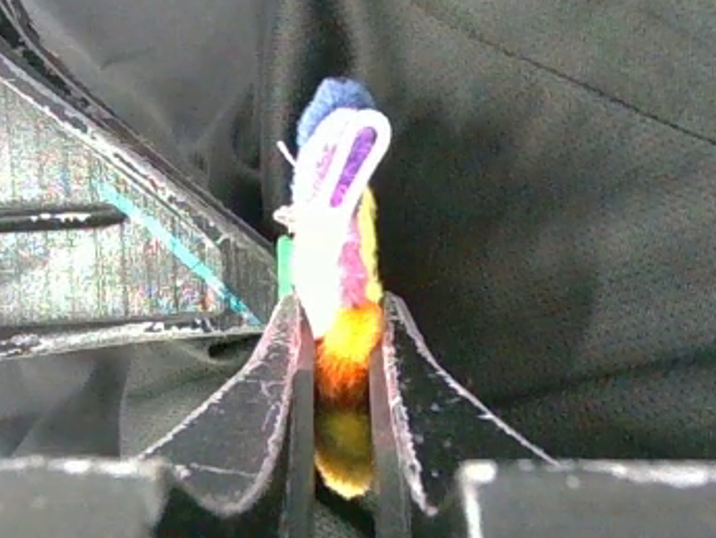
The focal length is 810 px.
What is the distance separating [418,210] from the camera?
0.532 ft

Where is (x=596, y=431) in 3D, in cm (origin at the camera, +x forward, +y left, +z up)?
(12.8, -3.7, -2.5)

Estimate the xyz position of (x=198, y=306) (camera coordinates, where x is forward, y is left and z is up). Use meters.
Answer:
(0.155, 0.030, -0.007)

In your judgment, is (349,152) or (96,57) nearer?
(349,152)

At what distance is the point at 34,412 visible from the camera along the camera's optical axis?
0.797 ft

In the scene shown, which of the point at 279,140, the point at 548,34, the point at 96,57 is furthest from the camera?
the point at 96,57

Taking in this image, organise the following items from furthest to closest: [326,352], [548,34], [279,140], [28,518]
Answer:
[279,140] → [548,34] → [326,352] → [28,518]

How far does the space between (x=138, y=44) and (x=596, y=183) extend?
17.6 centimetres

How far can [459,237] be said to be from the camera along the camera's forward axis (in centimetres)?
15.4

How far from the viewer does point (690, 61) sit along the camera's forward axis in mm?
130

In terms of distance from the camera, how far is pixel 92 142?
14.8 centimetres

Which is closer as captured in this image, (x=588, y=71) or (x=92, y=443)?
(x=588, y=71)

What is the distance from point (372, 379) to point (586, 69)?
69 millimetres

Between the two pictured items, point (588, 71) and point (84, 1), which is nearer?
point (588, 71)

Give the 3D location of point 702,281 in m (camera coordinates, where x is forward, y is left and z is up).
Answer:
(0.122, -0.052, -0.002)

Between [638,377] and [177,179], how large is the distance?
89mm

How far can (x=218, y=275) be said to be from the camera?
0.15 metres

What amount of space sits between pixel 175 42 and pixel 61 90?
100mm

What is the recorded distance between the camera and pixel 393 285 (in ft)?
0.54

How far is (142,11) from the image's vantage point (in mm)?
264

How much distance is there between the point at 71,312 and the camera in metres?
0.15

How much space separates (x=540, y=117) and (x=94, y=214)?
8.4 cm

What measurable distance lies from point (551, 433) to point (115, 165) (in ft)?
0.32
